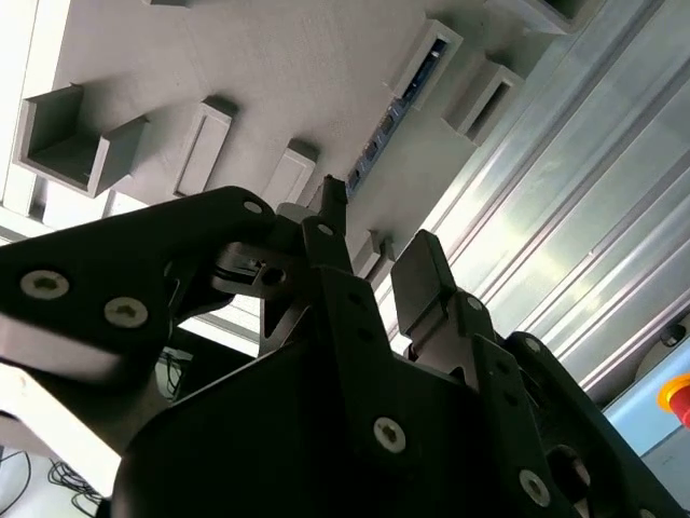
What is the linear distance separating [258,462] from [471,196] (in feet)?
0.720

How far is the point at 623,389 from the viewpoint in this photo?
326 mm

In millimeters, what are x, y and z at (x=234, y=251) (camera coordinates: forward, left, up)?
(104, 26, 1)

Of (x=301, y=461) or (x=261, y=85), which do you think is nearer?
(x=301, y=461)

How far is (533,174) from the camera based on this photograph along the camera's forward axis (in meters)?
0.244

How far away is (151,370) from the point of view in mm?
71

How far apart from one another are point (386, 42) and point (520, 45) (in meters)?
0.065

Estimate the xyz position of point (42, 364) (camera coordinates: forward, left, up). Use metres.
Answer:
(0.064, 0.046, -0.016)

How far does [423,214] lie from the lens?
0.821 ft

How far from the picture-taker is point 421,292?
5.61 inches

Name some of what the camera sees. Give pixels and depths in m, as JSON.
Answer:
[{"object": "ram", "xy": [394, 109], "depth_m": 0.206}]

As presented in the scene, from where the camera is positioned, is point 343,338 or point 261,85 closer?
point 343,338

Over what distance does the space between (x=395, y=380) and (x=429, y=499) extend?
0.065ft

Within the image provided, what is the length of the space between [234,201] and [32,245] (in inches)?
1.84

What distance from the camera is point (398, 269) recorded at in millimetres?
164

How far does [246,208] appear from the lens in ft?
0.357

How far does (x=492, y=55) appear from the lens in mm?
207

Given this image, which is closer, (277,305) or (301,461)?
(301,461)
